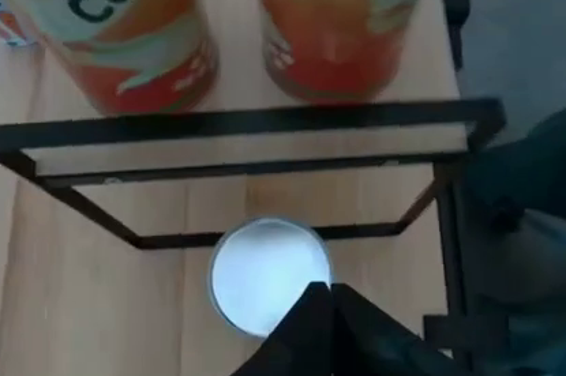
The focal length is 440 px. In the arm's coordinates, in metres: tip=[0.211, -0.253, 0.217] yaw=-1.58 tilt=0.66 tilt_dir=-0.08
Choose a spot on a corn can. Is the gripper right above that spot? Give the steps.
Corn can: at (334, 21)
Going straight down, the gripper lands at: (292, 350)
Gap right in the picture: about 0.005 m
Gap up in the picture: about 0.097 m
Picture right, in the arm's axes = (cos(yaw), sin(yaw)) = (cos(-1.58), sin(-1.58)) = (-0.009, -1.000)
Picture up, in the arm's axes = (-sin(yaw), cos(yaw)) = (1.000, -0.009)
Move = gap right * picture right + gap up * picture up = 0.005 * (-0.009, -1.000) + 0.097 * (1.000, -0.009) = (0.097, -0.006) m
New position = tip + move = (0.211, -0.253) + (0.097, -0.006) = (0.308, -0.259) m
Distance to move = sqrt(0.097^2 + (-0.006)^2) = 0.097 m
Lined up (within 0.02 m)? 0.097 >= 0.02, so no
